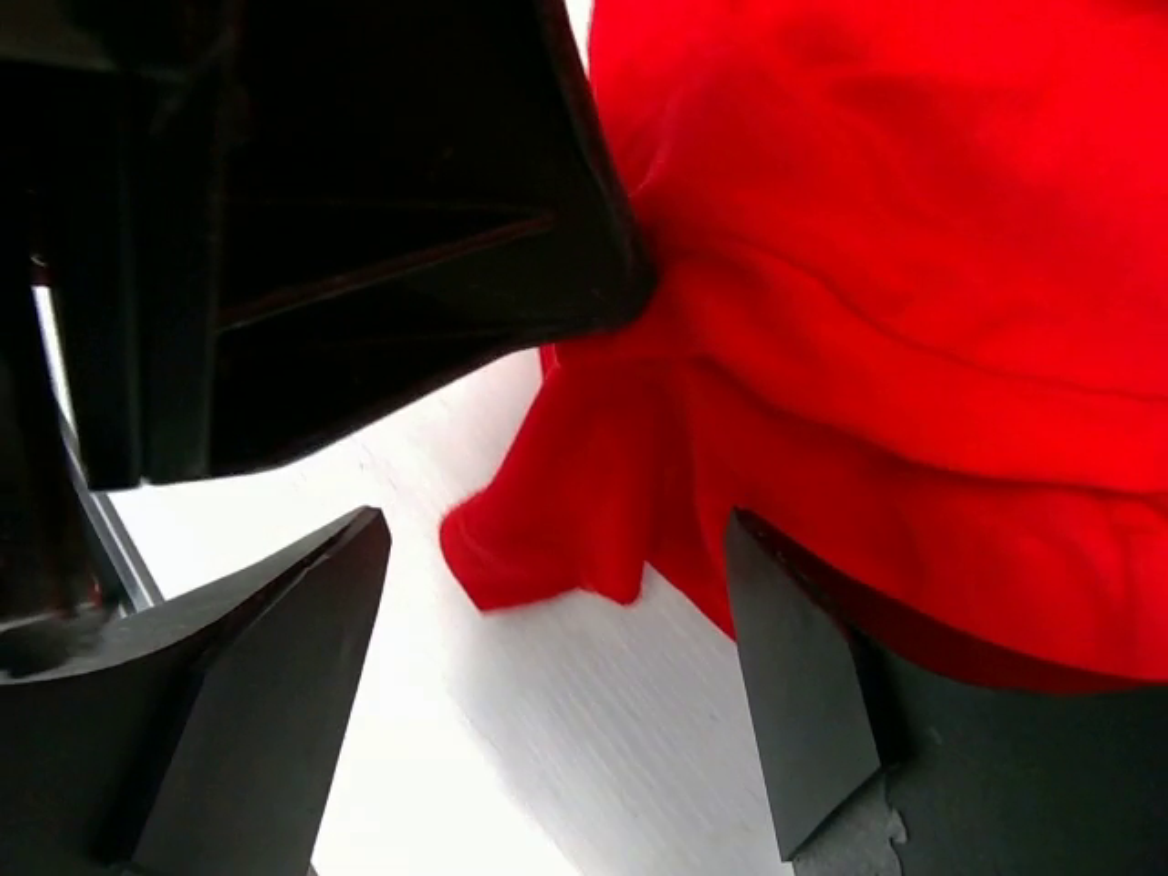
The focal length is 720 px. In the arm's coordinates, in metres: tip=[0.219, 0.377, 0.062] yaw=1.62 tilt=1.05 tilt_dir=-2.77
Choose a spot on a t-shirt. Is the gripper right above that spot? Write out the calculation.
T-shirt: at (550, 539)
Where the gripper would land: (622, 524)
Offset right in the image: about -0.021 m
Offset up in the image: about -0.005 m
Image right, in the arm's axes = (cos(yaw), sin(yaw)) = (cos(1.62), sin(1.62)) = (-0.049, 0.999)
Image up, in the arm's axes = (-sin(yaw), cos(yaw)) = (-0.999, -0.049)
Move = offset right * image right + offset up * image up = -0.021 * (-0.049, 0.999) + (-0.005) * (-0.999, -0.049) = (0.006, -0.021) m
Target = tip + move = (0.219, 0.377) + (0.006, -0.021) = (0.225, 0.356) m
Length of the move = sqrt(0.006^2 + (-0.021)^2) = 0.022 m
Lined up (within 0.02 m)? 0.022 >= 0.02, so no
